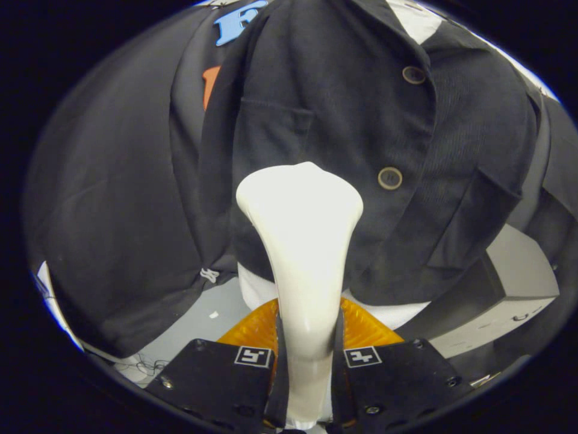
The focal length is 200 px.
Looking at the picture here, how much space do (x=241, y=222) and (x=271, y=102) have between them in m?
0.166

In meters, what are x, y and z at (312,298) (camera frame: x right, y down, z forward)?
(0.013, 0.055, 0.106)

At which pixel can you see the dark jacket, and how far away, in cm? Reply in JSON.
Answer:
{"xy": [344, 120], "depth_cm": 15.1}

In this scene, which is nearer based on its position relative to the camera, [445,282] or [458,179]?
[458,179]

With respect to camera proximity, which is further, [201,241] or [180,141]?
[201,241]

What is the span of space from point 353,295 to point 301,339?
0.180 m

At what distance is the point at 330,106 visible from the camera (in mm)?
148

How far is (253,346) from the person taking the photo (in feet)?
0.248

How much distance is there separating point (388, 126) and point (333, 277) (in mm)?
150

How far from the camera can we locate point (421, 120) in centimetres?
12.7

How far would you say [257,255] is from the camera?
0.261 meters

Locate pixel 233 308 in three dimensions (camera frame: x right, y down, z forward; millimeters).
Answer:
(-406, 714, 1199)

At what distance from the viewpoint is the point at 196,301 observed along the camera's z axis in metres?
1.184

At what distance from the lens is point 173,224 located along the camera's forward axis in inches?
36.19

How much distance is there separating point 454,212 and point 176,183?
990mm

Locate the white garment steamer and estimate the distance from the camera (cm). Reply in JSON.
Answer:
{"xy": [303, 241], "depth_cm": 12.0}

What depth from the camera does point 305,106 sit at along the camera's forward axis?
0.153 meters

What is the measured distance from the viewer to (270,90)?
0.508 ft

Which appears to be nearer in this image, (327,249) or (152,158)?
(327,249)
